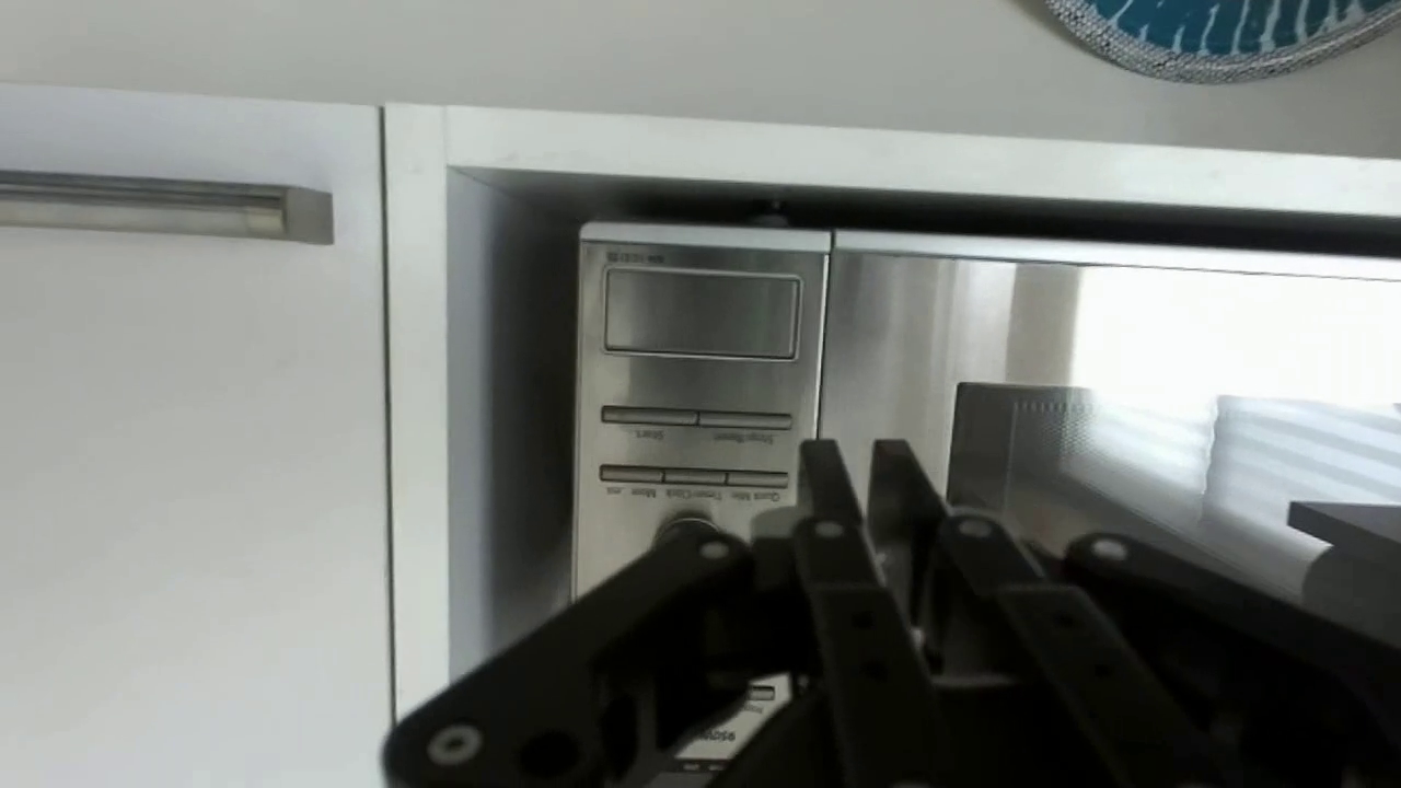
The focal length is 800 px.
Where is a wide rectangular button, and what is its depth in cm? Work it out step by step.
Position in the image: (610, 472)
Opposite edges: (600, 473), (662, 473)
Size in the image = 662 - 600 = 62 px
Real size ≈ 2.2 cm
Distance from the camera = focal length * real size / size in the image = 800 * 2.2 / 62 = 28.4 cm
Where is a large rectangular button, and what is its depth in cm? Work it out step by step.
Position in the image: (679, 474)
Opposite edges: (664, 475), (724, 477)
Size in the image = sqrt((724 - 664)^2 + (477 - 475)^2) = 60 px
Real size ≈ 2.1 cm
Distance from the camera = focal length * real size / size in the image = 800 * 2.1 / 60 = 28.0 cm
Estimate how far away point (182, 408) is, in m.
0.265
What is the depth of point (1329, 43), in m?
0.594
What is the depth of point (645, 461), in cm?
28.1
